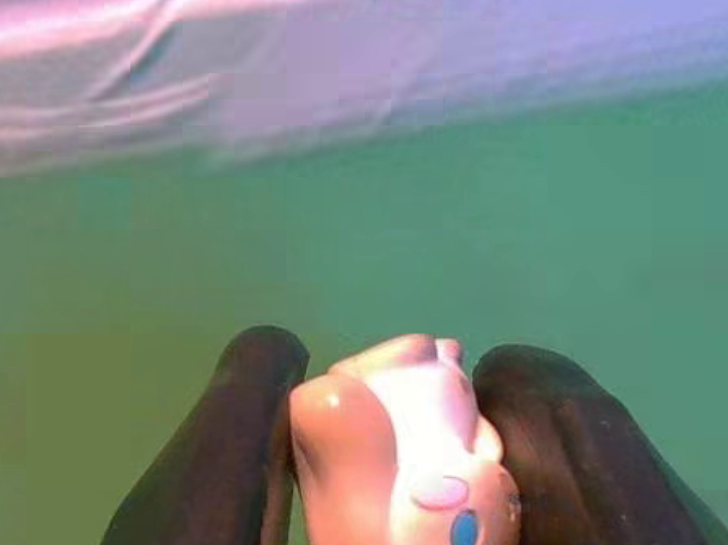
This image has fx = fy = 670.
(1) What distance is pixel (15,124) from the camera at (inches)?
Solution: approx. 5.3in
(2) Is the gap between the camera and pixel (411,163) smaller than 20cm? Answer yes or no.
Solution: yes
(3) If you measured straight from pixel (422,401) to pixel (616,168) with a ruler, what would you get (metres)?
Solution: approx. 0.078m
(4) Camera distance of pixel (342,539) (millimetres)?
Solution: approx. 72mm
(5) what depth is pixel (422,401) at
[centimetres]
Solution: approx. 7.8cm
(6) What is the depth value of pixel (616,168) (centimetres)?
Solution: approx. 13.3cm
